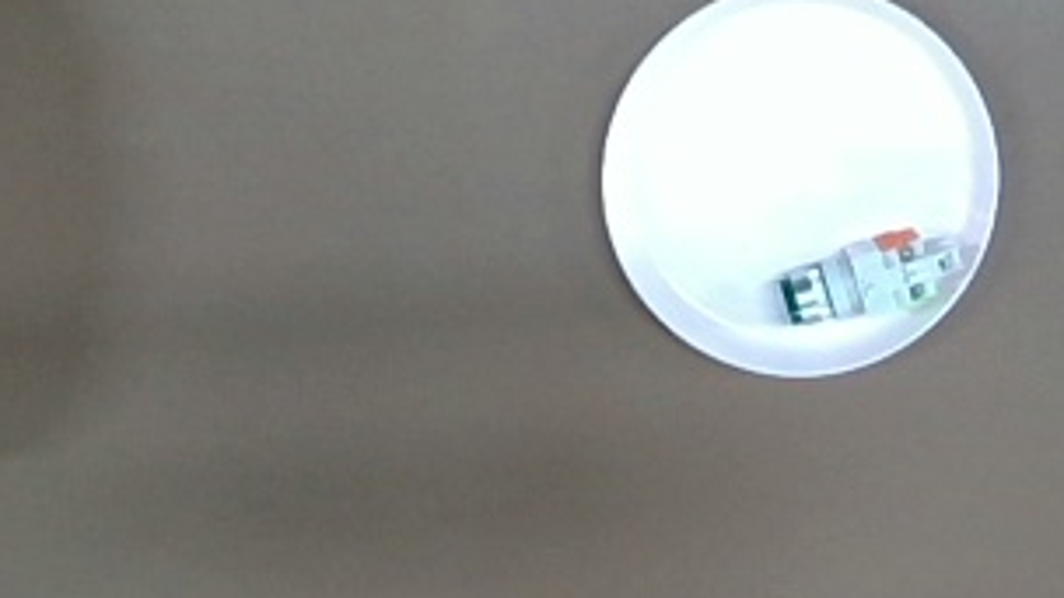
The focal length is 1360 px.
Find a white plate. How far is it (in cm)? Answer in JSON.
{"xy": [775, 152], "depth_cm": 64.4}
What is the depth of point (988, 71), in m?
0.640
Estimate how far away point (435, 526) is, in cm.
68.0
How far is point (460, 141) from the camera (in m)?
0.651
